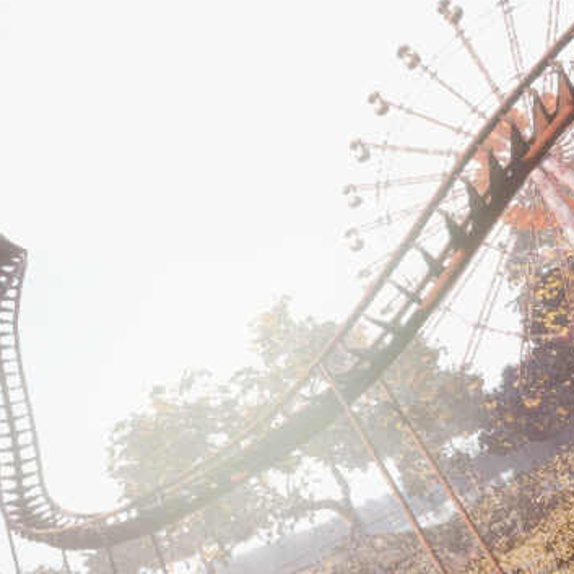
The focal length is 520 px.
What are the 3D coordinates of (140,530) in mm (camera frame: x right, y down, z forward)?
(-5149, 8566, 16896)

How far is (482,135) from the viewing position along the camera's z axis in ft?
44.2

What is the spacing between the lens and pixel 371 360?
1340 centimetres

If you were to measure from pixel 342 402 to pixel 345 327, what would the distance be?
71.8 inches

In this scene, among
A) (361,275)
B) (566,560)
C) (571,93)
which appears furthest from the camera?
(361,275)

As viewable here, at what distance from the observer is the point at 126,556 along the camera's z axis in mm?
67759

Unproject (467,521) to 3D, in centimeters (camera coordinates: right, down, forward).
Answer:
(420, 572, 1294)

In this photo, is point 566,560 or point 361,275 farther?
point 361,275

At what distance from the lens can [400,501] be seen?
11.7 meters

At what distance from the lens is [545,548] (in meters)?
35.7

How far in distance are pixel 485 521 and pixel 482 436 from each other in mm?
22882

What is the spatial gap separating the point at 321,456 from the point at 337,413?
47.2m

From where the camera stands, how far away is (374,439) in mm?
69352

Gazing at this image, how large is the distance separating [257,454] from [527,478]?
73120 millimetres

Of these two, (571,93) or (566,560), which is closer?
(571,93)

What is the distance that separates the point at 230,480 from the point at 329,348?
6.52 m

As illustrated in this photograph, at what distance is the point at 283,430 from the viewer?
15.0 meters

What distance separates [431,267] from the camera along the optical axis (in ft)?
43.8

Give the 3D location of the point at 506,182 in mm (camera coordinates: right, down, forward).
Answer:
(5064, -2373, 13753)

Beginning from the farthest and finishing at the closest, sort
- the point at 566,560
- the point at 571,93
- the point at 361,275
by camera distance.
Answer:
the point at 361,275 > the point at 566,560 > the point at 571,93

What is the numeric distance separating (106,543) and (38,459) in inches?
470

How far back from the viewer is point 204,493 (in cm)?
1672
